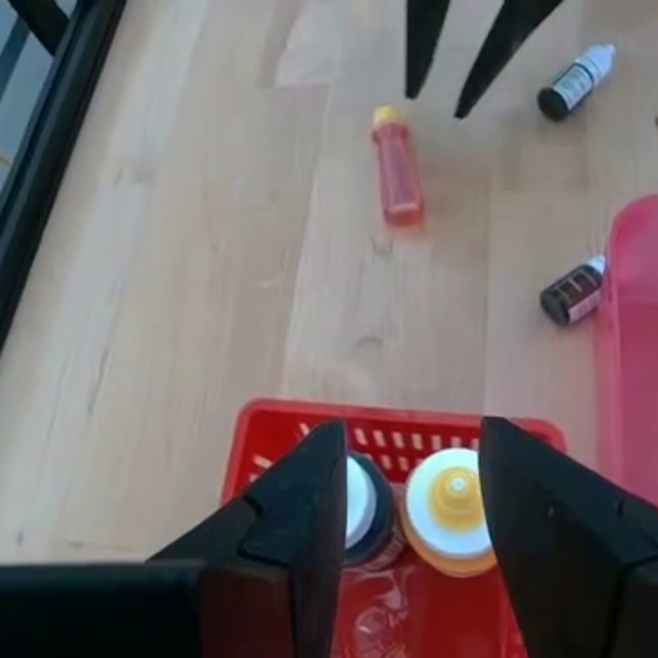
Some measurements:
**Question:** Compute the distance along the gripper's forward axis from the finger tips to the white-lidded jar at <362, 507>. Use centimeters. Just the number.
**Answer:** 3.3

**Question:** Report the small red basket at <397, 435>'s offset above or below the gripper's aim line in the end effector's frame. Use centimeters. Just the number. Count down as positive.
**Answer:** 4.9

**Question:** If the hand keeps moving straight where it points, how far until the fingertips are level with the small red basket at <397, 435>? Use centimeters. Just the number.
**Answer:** 8.7

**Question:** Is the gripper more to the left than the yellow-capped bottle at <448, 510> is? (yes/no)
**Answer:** yes

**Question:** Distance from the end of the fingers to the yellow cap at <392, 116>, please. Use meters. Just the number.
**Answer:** 0.244

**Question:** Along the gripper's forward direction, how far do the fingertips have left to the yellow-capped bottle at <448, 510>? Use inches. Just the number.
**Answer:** 1.0

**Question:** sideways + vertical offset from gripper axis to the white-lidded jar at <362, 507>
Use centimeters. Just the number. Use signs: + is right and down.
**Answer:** -0.8, 4.0

